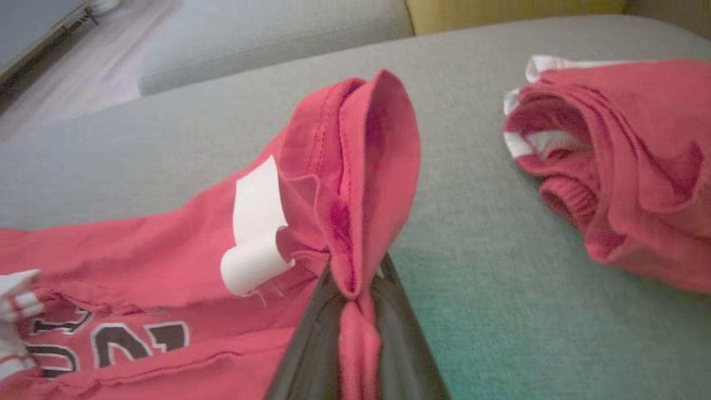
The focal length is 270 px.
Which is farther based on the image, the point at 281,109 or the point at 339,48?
the point at 339,48

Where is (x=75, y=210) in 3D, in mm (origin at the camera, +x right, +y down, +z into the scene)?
(-258, -11, 242)

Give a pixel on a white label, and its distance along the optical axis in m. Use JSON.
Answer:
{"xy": [256, 228], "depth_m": 0.116}

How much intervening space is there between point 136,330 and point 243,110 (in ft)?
0.701

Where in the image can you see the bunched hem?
[355, 183]

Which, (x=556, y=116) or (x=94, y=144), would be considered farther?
(x=94, y=144)

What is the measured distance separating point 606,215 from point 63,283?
32.9 centimetres

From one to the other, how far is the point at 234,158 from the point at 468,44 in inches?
10.26

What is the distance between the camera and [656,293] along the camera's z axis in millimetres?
130

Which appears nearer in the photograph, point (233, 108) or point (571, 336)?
point (571, 336)

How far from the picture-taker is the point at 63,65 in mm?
1759

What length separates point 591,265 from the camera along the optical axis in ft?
0.468

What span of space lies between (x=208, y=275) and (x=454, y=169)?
6.62 inches

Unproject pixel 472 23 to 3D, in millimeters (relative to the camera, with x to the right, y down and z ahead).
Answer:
(171, -294, 395)

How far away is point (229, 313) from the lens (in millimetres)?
146

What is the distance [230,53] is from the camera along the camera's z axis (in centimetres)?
47.9

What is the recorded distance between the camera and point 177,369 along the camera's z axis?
0.138 meters

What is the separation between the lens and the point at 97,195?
0.246m

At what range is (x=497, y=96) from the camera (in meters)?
0.222
